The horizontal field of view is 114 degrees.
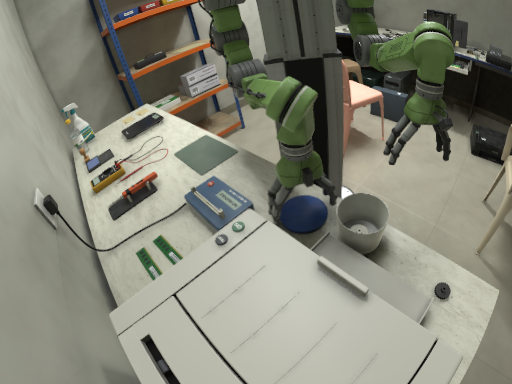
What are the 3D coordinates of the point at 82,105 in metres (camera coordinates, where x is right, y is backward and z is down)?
(-1.518, -1.801, -0.757)

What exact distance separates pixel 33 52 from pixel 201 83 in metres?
1.538

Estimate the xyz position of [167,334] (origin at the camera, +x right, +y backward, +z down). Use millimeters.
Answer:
(-102, -252, 164)

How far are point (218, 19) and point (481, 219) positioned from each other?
5.996ft

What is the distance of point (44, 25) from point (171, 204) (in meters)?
2.059

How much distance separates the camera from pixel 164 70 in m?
2.178

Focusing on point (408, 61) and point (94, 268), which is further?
point (94, 268)

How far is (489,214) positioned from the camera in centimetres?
122.5

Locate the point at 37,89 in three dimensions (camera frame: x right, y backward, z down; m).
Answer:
(-1.286, -1.036, -0.603)

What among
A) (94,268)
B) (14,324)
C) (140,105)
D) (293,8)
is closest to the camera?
(14,324)

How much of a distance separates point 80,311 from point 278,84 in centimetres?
53.2

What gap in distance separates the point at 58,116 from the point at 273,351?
6.955 ft

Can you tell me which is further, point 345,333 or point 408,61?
point 408,61

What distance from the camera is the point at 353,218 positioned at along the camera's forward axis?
55.7 cm

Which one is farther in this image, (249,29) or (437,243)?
(249,29)

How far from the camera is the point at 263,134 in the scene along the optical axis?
240.9 cm

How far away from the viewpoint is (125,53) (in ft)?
6.072

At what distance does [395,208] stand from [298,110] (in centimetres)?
138.8

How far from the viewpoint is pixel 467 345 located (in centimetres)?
28.9

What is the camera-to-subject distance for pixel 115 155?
1061 mm

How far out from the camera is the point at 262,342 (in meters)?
0.232

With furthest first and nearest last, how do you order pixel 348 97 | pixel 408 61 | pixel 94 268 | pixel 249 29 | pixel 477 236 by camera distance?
1. pixel 249 29
2. pixel 348 97
3. pixel 477 236
4. pixel 94 268
5. pixel 408 61

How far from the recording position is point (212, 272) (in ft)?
1.009
